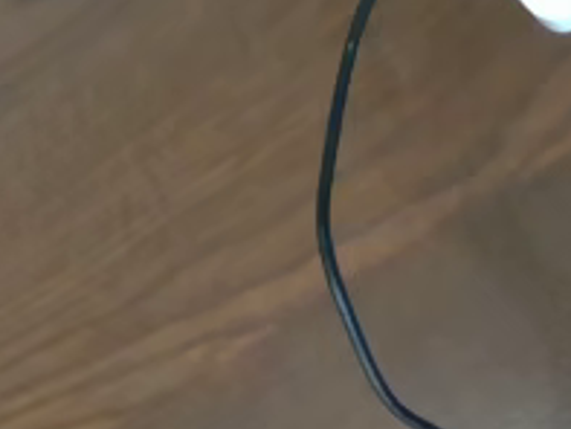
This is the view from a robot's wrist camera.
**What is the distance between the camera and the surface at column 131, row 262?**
about 51.5cm

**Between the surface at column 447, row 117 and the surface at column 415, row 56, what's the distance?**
about 3.4cm

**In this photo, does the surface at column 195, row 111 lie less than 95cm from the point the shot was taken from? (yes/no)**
yes

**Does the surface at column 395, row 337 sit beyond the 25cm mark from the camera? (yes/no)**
yes

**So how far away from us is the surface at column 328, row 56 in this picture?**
about 47.1cm

